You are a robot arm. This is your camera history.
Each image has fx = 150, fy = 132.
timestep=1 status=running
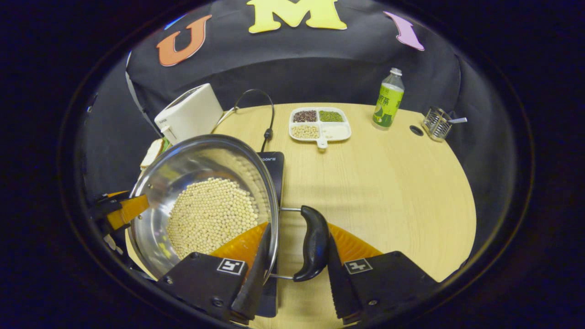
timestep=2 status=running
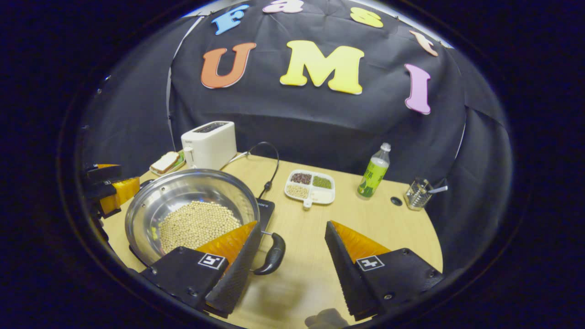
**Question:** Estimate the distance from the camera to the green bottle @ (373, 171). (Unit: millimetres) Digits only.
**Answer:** 392

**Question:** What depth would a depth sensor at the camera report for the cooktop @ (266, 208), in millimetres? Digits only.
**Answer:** 314

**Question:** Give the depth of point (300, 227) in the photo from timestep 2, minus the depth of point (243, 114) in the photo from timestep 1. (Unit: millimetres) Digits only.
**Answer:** -128

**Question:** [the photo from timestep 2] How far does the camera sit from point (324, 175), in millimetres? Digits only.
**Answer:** 531

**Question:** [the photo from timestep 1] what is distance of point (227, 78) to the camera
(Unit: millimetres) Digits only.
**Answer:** 434

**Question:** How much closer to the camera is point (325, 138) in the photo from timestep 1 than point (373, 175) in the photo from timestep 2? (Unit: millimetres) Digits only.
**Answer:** 66

